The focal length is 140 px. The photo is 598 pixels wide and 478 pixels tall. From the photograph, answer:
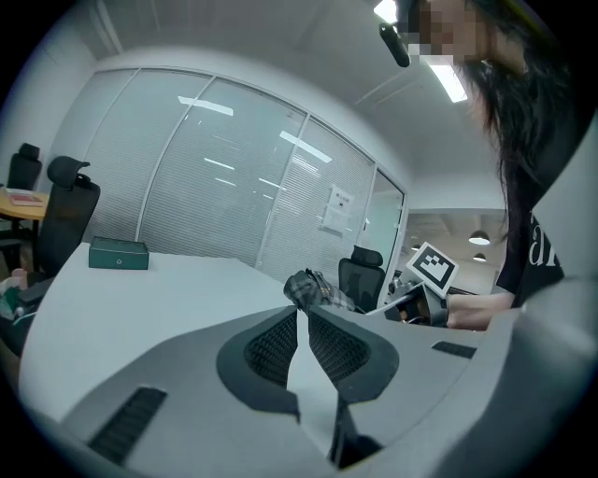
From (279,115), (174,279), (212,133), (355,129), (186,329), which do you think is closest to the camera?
(186,329)

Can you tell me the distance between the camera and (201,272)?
0.597 m

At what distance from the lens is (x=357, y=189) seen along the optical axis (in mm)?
1578

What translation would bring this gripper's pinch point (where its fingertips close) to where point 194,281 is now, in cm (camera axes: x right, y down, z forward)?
(-44.3, 12.7, 38.4)

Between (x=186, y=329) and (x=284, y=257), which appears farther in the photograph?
(x=284, y=257)

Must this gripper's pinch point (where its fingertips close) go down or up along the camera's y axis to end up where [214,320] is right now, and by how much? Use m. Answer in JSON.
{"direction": "down", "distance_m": 0.185}

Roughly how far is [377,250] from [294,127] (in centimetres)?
191.6

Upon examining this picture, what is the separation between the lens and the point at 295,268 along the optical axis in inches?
53.97

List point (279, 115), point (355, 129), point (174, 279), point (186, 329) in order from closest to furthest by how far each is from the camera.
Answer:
point (186, 329)
point (174, 279)
point (279, 115)
point (355, 129)

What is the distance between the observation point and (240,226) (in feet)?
3.703

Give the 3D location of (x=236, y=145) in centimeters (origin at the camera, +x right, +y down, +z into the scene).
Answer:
(-53.7, -79.9, 102.4)

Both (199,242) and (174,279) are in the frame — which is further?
(199,242)

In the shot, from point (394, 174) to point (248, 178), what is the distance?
2178 millimetres

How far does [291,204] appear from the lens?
128.5 cm

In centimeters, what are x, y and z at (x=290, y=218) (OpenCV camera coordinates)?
(-8.8, -17.8, 129.3)

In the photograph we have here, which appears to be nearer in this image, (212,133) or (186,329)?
(186,329)

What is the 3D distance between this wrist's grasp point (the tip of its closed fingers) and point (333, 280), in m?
1.578

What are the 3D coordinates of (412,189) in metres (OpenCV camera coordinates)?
(2.092, -0.895, 2.135)

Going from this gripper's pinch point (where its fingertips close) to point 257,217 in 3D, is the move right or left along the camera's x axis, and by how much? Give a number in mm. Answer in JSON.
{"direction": "left", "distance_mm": 370}

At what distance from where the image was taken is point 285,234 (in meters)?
1.292

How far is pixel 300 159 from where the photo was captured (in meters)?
1.262

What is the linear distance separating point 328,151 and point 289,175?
55.5 centimetres

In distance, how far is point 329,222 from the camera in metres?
1.464

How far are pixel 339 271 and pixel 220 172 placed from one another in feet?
4.319

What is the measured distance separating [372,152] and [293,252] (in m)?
1.726

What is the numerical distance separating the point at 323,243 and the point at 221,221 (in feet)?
3.257

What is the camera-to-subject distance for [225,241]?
109.2 cm
